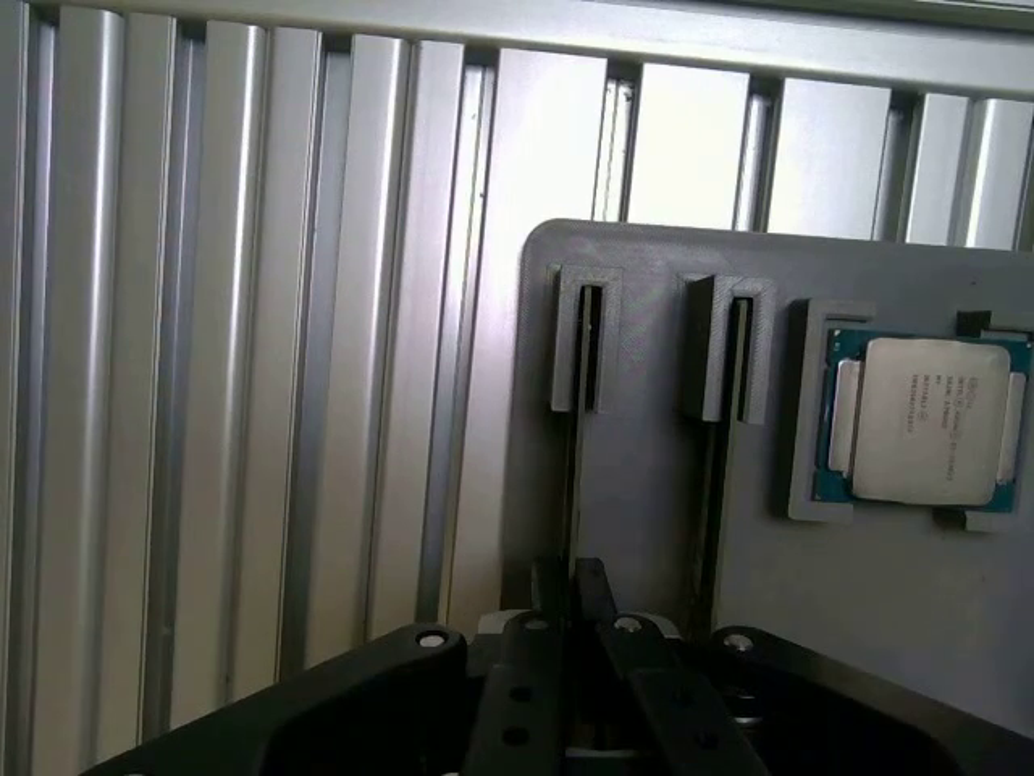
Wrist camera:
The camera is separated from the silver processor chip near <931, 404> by 6.3 inches.
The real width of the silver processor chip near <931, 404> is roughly 1.5 inches.
